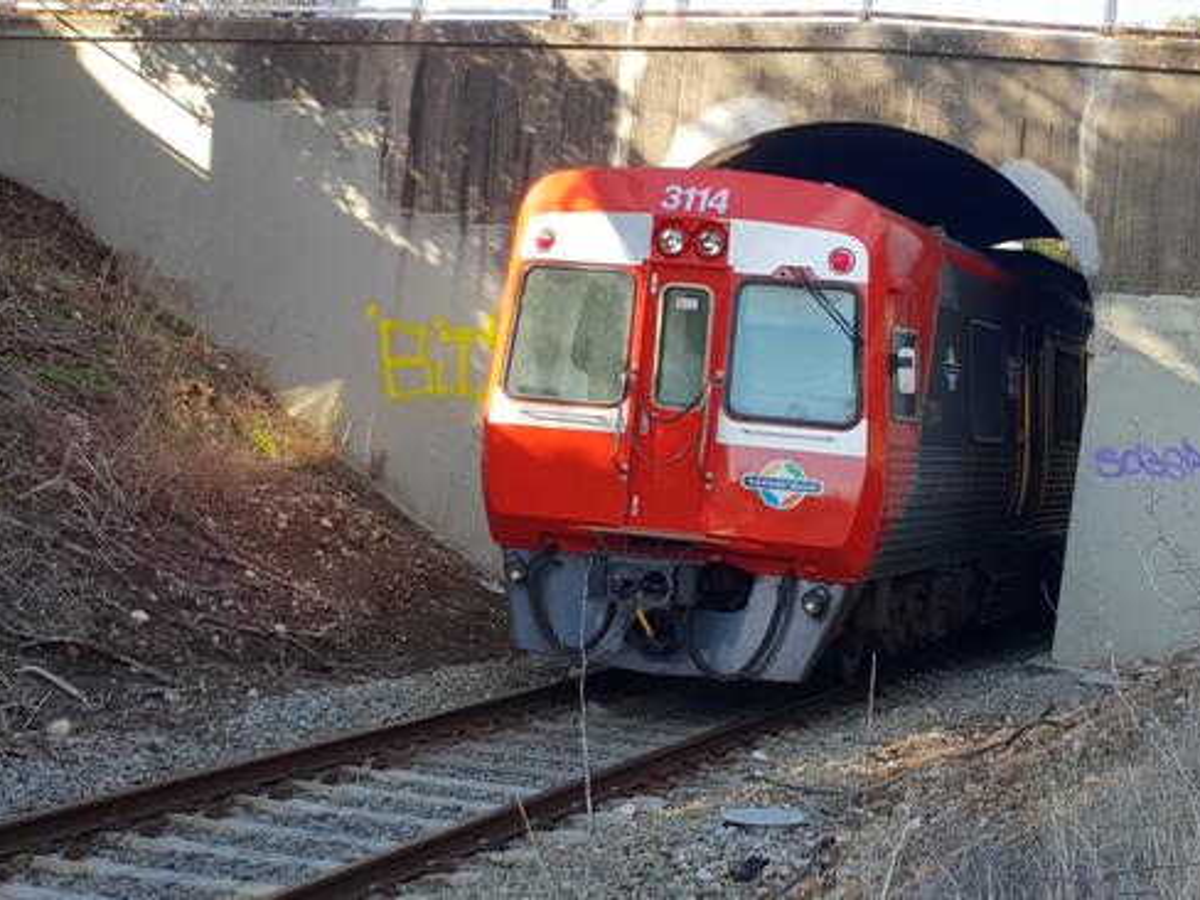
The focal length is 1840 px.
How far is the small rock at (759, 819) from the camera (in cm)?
814.8
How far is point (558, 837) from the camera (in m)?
7.95
